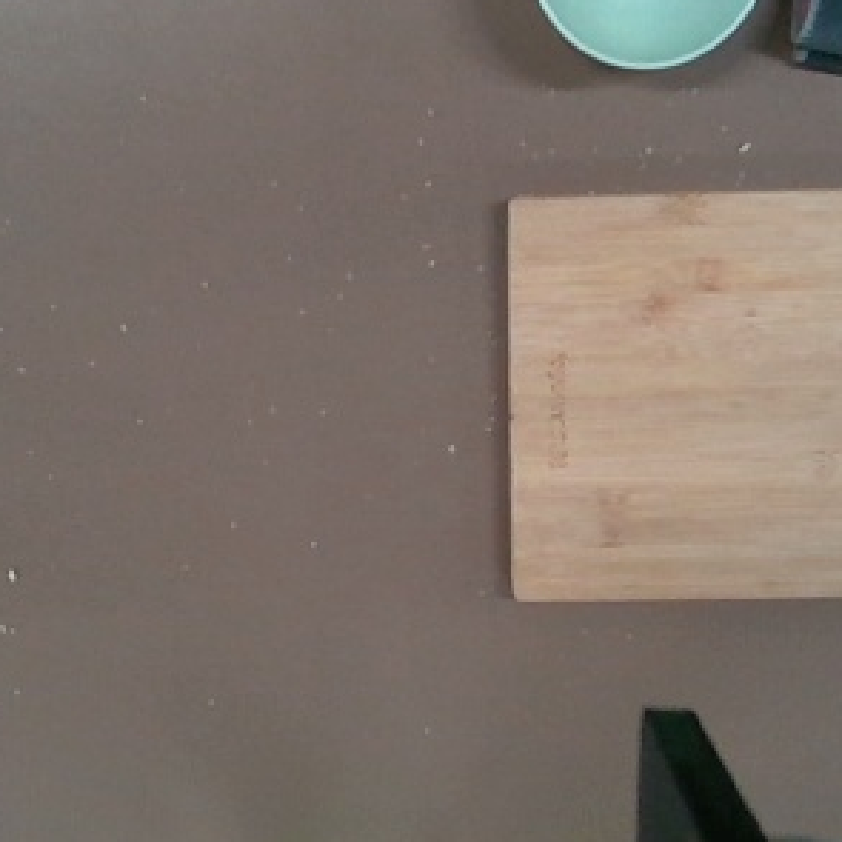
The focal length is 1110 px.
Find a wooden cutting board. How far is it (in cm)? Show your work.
Pixel: (717, 443)
Endpoints: (761, 195), (767, 594)
Apparent span = √((767 - 761)² + (594 - 195)²) = 399 px
True span ≈ 23.4 cm
Distance from the camera = focal length × true span / apparent span = 1110 × 23.4 / 399 = 65.1 cm
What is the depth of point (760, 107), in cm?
60.7
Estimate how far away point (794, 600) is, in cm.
66.3
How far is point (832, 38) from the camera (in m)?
0.57
